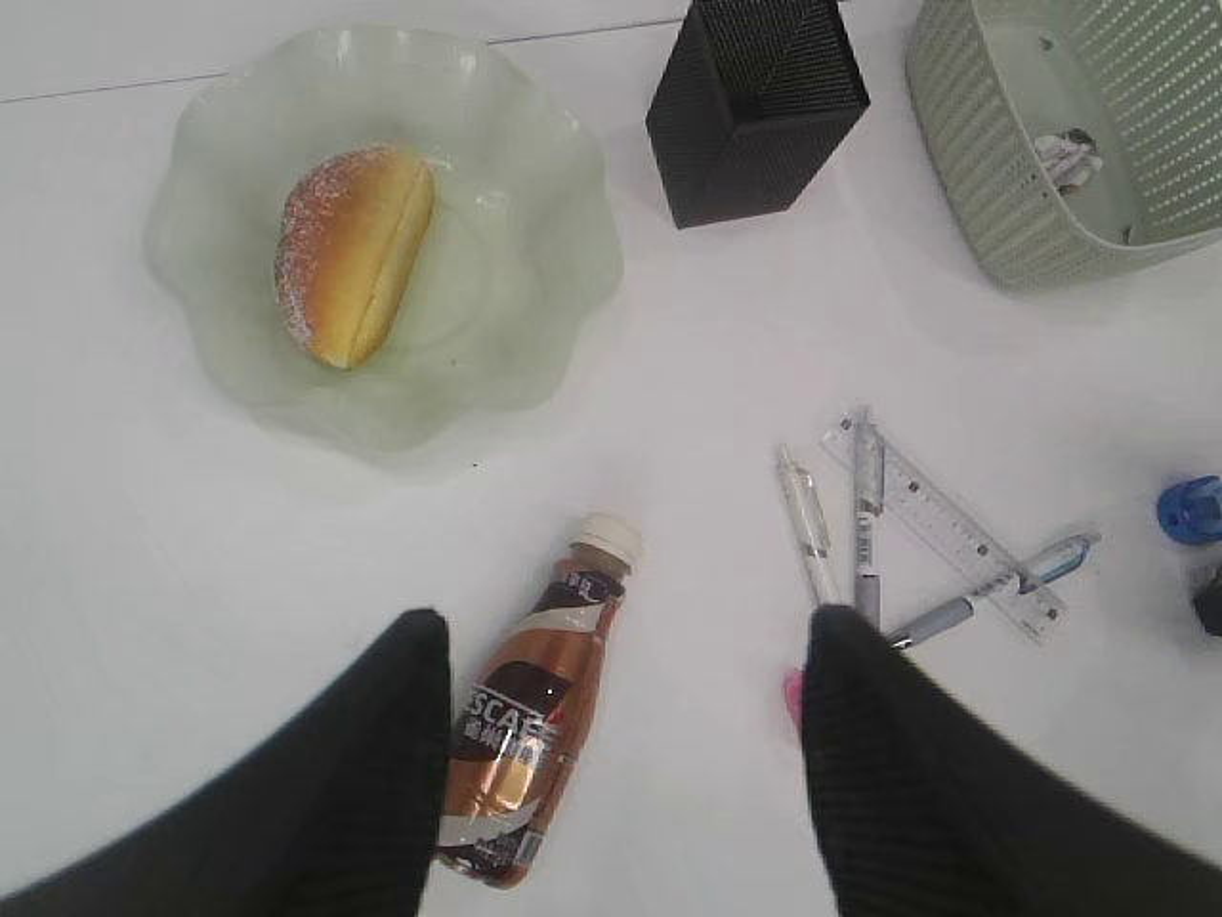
A gripper closing on the coffee at (533, 705) needs an opening of about 5.3 cm.
The distance from the camera to the coffee at (533, 705) comes out to 40.6 cm.
The longest visible dimension of the coffee at (533, 705) is 16.3 cm.
